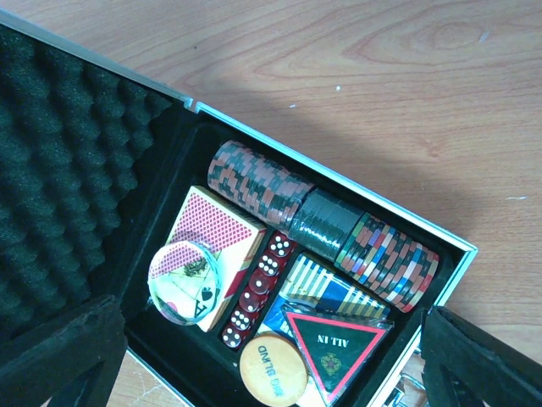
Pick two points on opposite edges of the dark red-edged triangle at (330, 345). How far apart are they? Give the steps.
True span ≈ 4.8 cm
Endpoints: (304, 358), (373, 325)
Span in pixels = sqrt((373 - 304)^2 + (358 - 325)^2) = 76 px
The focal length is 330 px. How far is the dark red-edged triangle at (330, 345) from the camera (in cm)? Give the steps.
Depth = focal length * true span / span in pixels = 330 * 4.8 / 76 = 20.8 cm
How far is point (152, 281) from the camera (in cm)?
25.7
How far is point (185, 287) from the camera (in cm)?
24.6
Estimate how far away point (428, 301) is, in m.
0.182
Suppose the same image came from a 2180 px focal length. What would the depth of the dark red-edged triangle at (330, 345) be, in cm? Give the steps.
Depth = focal length * true span / span in pixels = 2180 * 4.8 / 76 = 137.7 cm
